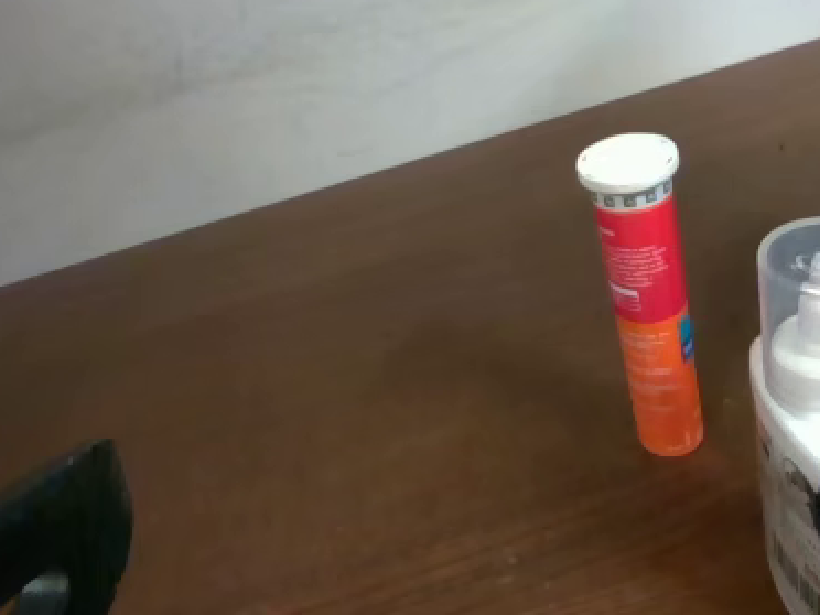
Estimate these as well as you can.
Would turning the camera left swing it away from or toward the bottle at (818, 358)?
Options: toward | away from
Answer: away from
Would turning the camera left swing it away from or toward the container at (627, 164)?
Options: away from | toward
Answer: away from
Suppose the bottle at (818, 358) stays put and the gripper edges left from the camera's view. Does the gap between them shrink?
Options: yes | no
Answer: no
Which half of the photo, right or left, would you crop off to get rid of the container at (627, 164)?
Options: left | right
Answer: right
